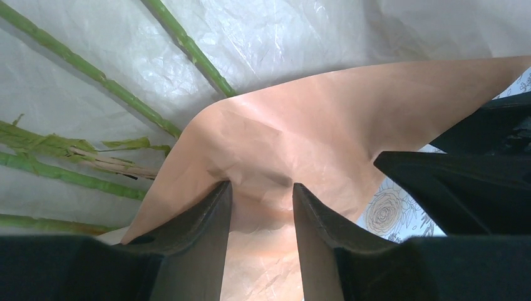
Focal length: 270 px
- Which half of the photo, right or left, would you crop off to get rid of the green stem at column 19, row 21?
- left
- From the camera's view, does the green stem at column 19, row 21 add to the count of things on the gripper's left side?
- yes
